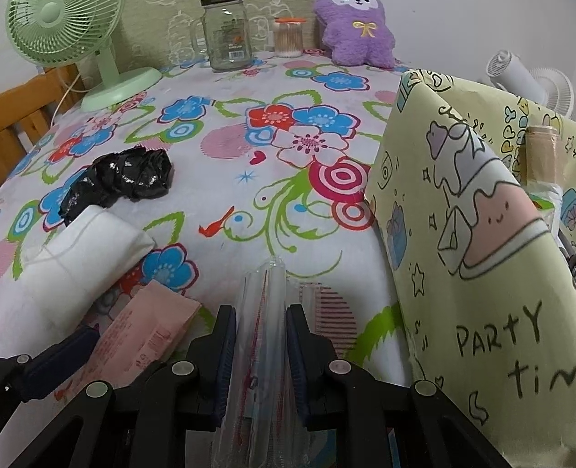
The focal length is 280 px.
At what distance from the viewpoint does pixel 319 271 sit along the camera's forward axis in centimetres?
15.8

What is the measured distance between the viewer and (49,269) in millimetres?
129

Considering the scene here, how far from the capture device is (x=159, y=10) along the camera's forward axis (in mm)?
401

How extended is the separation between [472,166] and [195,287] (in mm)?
145

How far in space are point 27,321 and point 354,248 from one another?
210 millimetres

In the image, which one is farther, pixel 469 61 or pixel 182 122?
pixel 469 61

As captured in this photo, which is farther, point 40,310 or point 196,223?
point 196,223

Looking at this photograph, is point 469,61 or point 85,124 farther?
point 469,61

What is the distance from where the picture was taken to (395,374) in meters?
0.117

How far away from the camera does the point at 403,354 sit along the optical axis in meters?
0.124

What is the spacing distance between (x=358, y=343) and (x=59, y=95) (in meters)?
0.749

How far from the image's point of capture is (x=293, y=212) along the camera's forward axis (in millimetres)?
188

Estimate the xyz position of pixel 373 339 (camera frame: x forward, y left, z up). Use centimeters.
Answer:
(13.0, -4.4, -5.2)

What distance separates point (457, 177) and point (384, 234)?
0.262 feet

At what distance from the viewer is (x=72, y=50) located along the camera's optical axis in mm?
267

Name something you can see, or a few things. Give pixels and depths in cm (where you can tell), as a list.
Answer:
- green desk fan [70,17]
- floral tablecloth [244,186]: 20.6 cm
- purple plush toy [358,21]: 37.4 cm

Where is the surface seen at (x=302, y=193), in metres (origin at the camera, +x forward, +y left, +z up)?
(0.201, -0.011, 0.029)

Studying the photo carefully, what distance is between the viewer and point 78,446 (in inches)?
1.46
